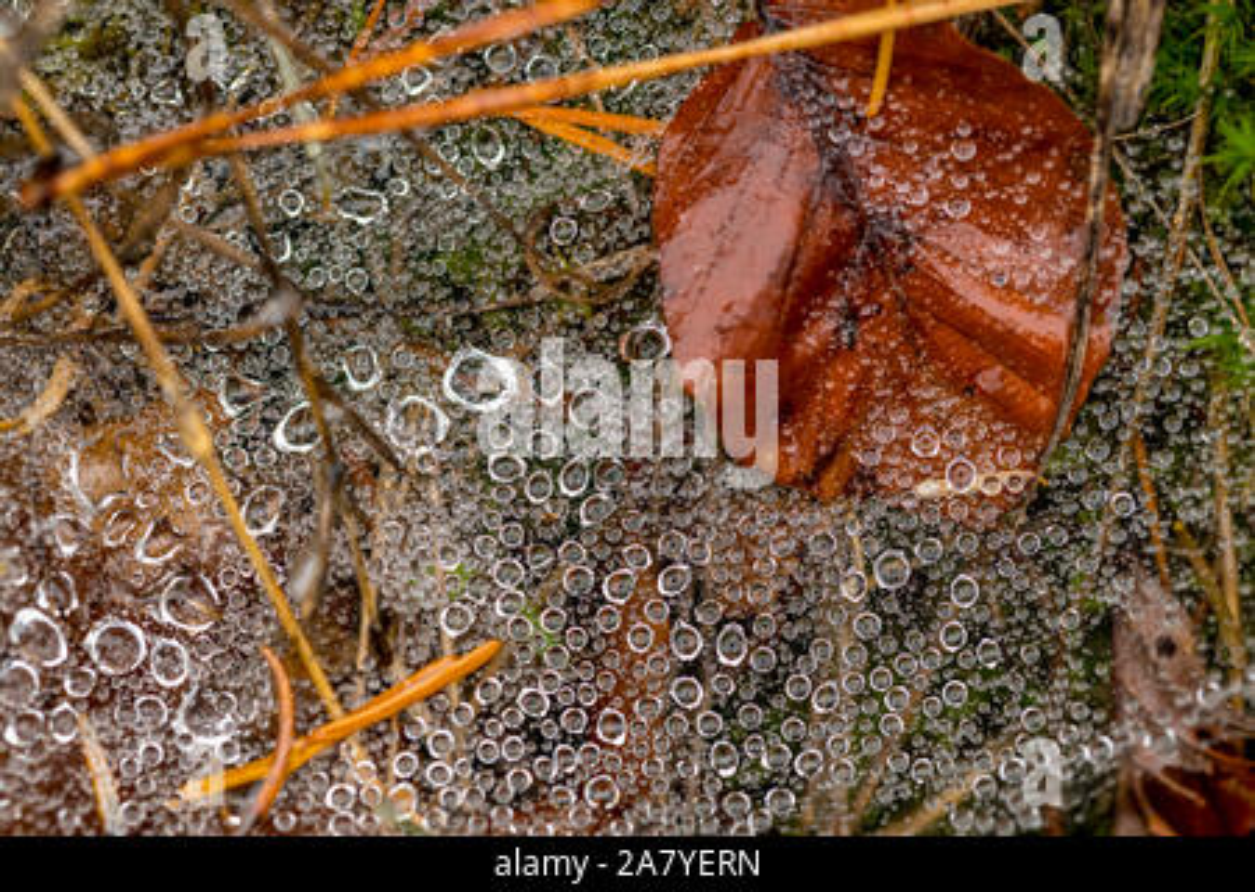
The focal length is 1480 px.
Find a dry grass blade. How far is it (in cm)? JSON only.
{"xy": [182, 402], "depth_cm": 11.8}
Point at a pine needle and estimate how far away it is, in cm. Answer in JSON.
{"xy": [355, 720], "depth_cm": 13.4}
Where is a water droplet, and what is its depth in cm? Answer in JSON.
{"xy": [481, 380], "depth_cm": 13.8}
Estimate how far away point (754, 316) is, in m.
0.125
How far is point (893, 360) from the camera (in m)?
0.129
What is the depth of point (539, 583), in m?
0.137
